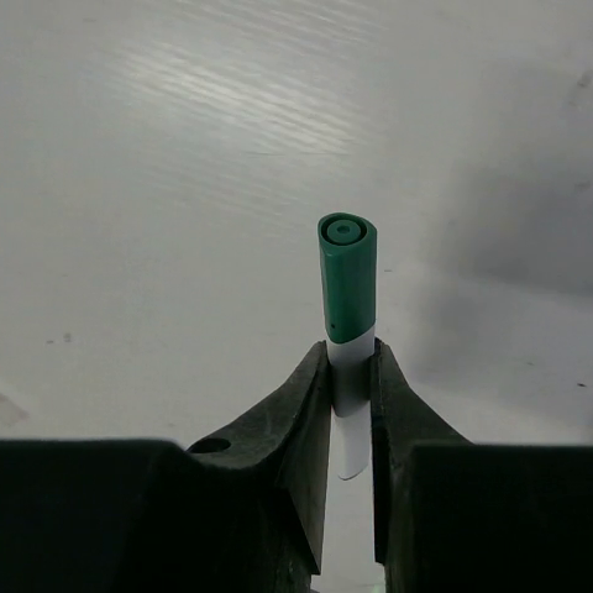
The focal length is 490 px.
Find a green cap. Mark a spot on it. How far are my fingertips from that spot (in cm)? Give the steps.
Where the fingertips would meet: at (351, 354), depth ≈ 14.9 cm
Green cap: at (347, 235), depth ≈ 10.0 cm
Ahead = object depth - fingertip depth = 10.0 - 14.9 = -4.9 cm
Right of the fingertips ≈ 0.1 cm
Down from the fingertips ≈ -3.0 cm
Straight-line distance = √(ahead² + right² + down²) = √((-4.9)² + 0.1² + (-3.0)²) = 5.7 cm
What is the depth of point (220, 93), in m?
0.165
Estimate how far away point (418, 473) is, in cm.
3.4
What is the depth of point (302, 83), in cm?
15.6
